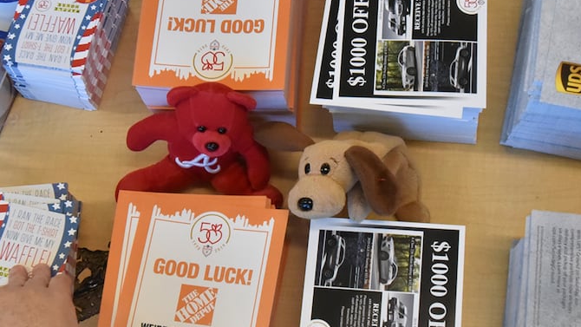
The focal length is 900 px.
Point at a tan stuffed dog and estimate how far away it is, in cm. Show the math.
Pixel: (357, 179)
Edges: (298, 177), (420, 181)
Apparent size = sqrt((420 - 298)^2 + (181 - 177)^2) = 122 px
Actual size: about 10.4 cm
Depth = focal length * actual size / apparent size = 900 * 10.4 / 122 = 76.7 cm
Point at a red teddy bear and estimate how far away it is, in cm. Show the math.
Pixel: (202, 145)
Edges: (127, 137), (266, 151)
Apparent size = sqrt((266 - 127)^2 + (151 - 137)^2) = 140 px
Actual size: about 12.8 cm
Depth = focal length * actual size / apparent size = 900 * 12.8 / 140 = 82.3 cm
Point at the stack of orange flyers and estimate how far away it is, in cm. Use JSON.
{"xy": [191, 313], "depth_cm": 78.5}
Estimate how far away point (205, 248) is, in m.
0.801
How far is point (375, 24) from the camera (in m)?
0.840
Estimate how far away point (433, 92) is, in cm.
81.1
